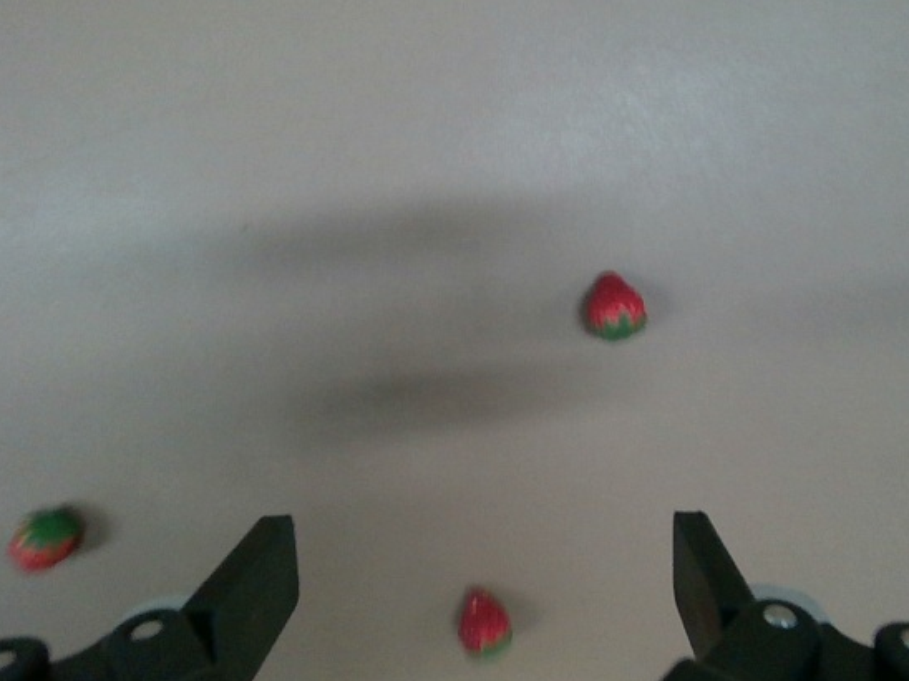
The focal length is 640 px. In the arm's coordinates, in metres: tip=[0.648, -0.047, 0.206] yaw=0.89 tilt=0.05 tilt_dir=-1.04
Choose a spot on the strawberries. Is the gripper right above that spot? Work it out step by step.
Strawberries: at (485, 623)
Spot straight below the gripper: (512, 335)
Error right in the picture: about -0.020 m
Error up in the picture: about -0.173 m
Picture right, in the arm's axes = (cos(yaw), sin(yaw)) = (cos(0.89), sin(0.89)) = (0.629, 0.777)
Picture up, in the arm's axes = (-sin(yaw), cos(yaw)) = (-0.777, 0.629)
Move = error right * picture right + error up * picture up = -0.020 * (0.629, 0.777) + (-0.173) * (-0.777, 0.629) = (0.122, -0.124) m
Goal = tip + move = (0.648, -0.047) + (0.122, -0.124) = (0.770, -0.171) m
Distance to move = sqrt(0.122^2 + (-0.124)^2) = 0.174 m
Lined up (within 0.02 m)? 0.174 >= 0.02, so no
